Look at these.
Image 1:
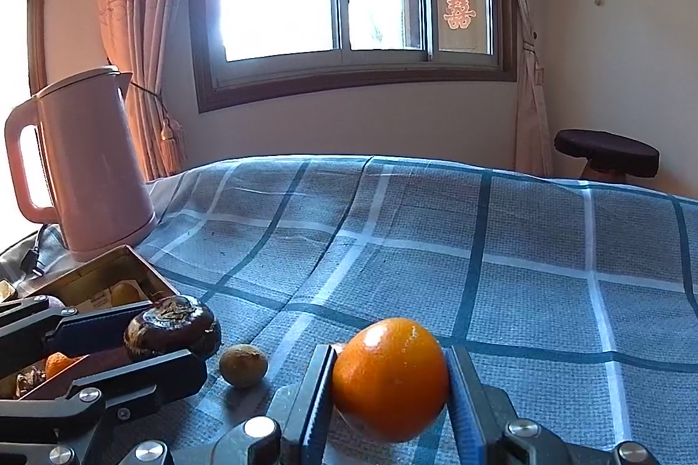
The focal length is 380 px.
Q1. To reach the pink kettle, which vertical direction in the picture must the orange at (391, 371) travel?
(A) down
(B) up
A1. B

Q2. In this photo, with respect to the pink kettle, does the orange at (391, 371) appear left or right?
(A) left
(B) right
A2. B

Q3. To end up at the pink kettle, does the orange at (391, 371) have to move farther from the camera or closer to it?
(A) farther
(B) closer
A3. A

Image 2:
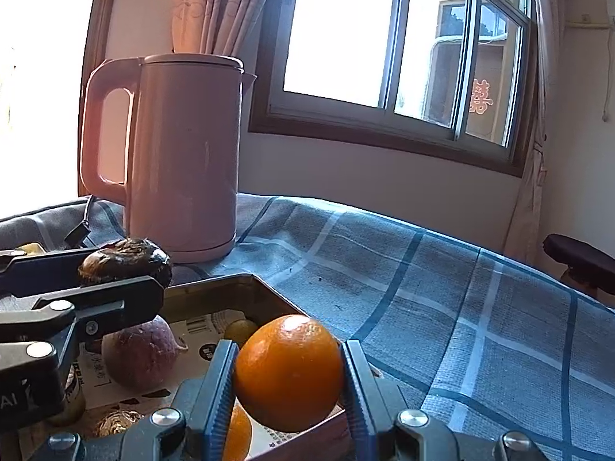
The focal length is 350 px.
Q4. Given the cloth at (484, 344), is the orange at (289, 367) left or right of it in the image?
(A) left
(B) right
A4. A

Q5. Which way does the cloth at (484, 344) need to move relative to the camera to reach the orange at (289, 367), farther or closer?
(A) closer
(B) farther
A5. A

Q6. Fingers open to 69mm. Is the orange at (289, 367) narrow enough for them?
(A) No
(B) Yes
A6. B

